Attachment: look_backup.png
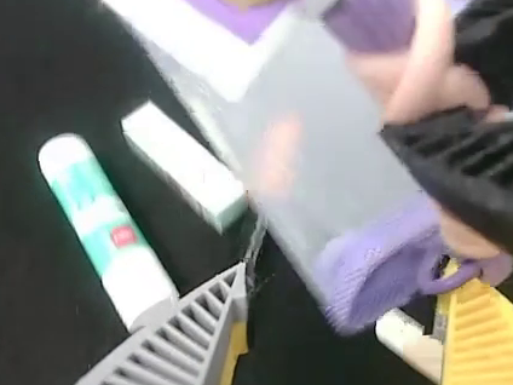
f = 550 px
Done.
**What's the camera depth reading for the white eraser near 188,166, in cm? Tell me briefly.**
Roughly 21.9 centimeters from the viewpoint.

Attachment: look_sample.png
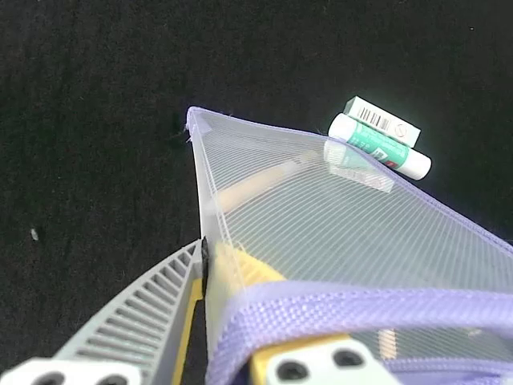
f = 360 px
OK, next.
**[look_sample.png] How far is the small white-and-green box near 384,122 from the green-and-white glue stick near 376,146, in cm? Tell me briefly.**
About 2.0 centimeters, straight-line.

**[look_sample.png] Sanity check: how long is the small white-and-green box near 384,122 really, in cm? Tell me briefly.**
It comes to about 6.4 centimeters.

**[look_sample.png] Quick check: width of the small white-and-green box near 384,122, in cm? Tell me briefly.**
The small white-and-green box near 384,122: about 1.6 centimeters.

